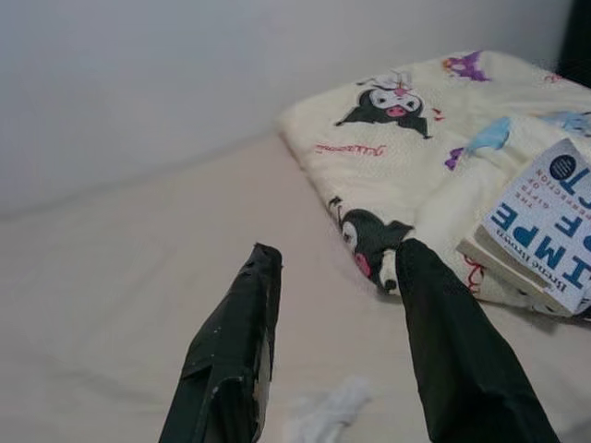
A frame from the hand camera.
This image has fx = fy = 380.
<question>I'd like the distance from the camera to pixel x=406, y=263. In meters, please. A rough figure will do.</question>
<answer>It's 0.10 m away.</answer>
<question>Could you estimate how far pixel x=329, y=150 is from the camera in meters? A rough figure will do.</question>
<answer>Around 0.79 m.</answer>
<question>For pixel x=551, y=260 and pixel x=273, y=257, which is farther from the camera?</question>
<answer>The more distant is pixel x=551, y=260.</answer>
